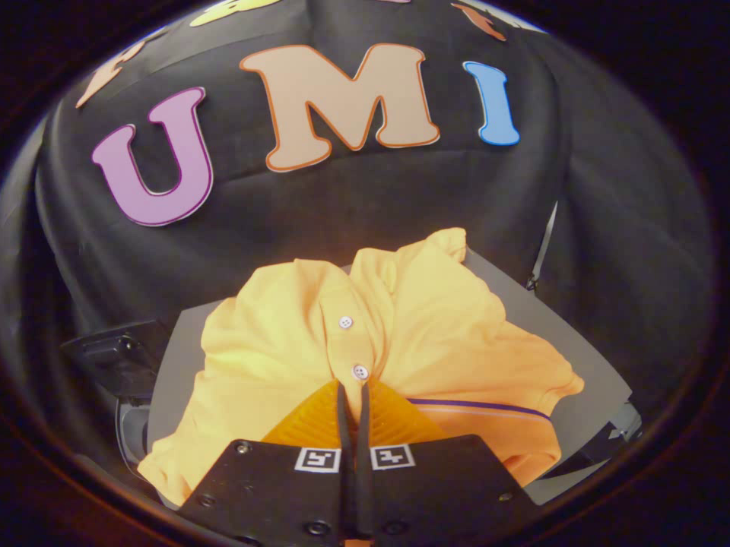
Let me know the depth of the spot at (432, 444). [millimetres] Return JSON.

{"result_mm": 64}

Let me know the depth of the spot at (535, 212). [millimetres] Return JSON.

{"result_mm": 633}

Let me know the depth of the spot at (387, 106). [millimetres] Return JSON.

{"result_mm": 342}

Let me know the depth of the spot at (218, 197). [millimetres] Return JSON.

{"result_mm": 384}

